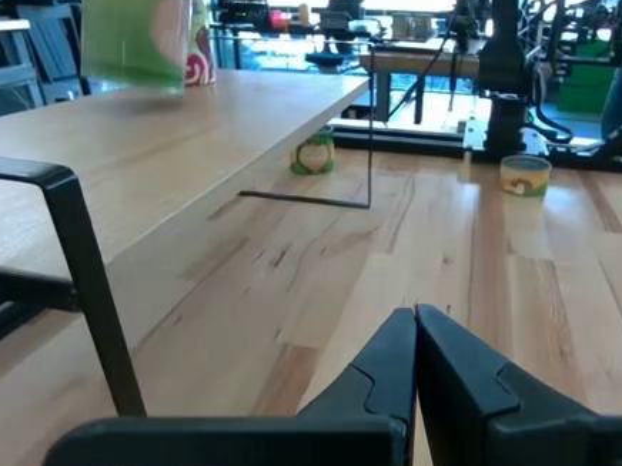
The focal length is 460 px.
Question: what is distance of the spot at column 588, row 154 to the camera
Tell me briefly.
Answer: Maybe 64.7 cm.

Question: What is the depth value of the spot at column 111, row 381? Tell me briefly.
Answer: 16.1 cm, roughly.

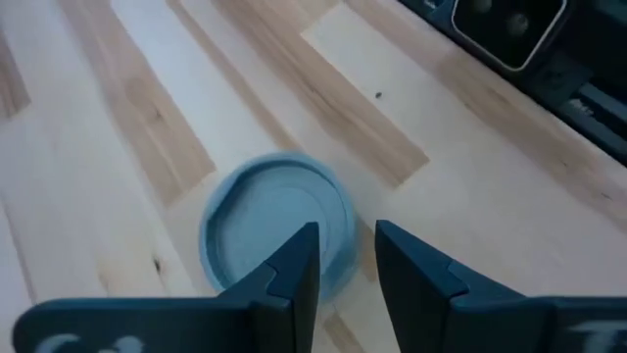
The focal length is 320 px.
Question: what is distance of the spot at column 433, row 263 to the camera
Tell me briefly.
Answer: Maybe 7.3 cm.

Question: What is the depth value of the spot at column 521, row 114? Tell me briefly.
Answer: 13.5 cm, roughly.

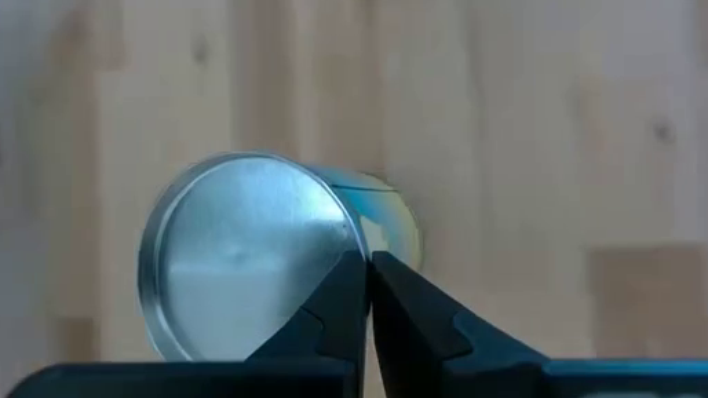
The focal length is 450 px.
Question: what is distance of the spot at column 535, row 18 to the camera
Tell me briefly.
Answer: Maybe 20.7 cm.

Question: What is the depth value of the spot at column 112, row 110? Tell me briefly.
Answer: 25.1 cm, roughly.

